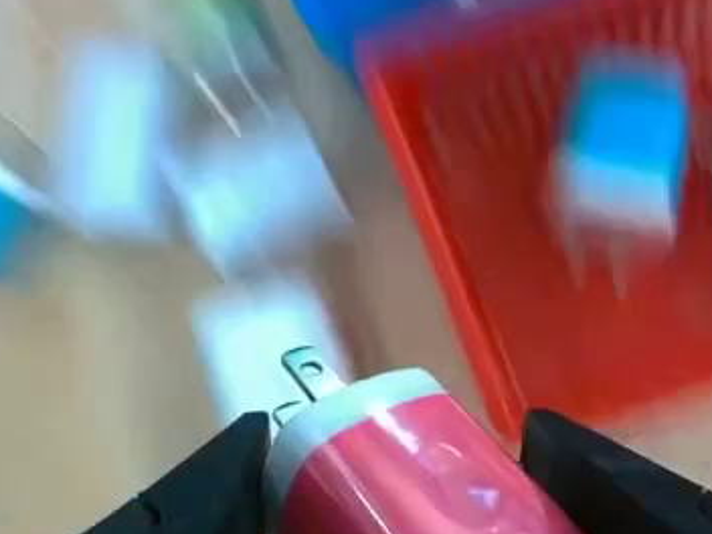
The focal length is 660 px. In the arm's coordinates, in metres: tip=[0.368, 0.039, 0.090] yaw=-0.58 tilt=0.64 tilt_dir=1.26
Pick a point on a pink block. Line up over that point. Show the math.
Pink block: pixel (417, 518)
Where the gripper would land: (413, 445)
Error right in the image: about 0.003 m
Error up in the image: about -0.011 m
Image right, in the arm's axes = (cos(yaw), sin(yaw)) = (cos(-0.58), sin(-0.58)) = (0.836, -0.548)
Image up, in the arm's axes = (-sin(yaw), cos(yaw)) = (0.548, 0.836)
Move = error right * image right + error up * image up = 0.003 * (0.836, -0.548) + (-0.011) * (0.548, 0.836) = (-0.004, -0.011) m
Goal = tip + move = (0.368, 0.039) + (-0.004, -0.011) = (0.364, 0.028) m
Length of the move = sqrt((-0.004)^2 + (-0.011)^2) = 0.012 m
Lined up before the move (within 0.02 m)? 0.012 < 0.02, so yes
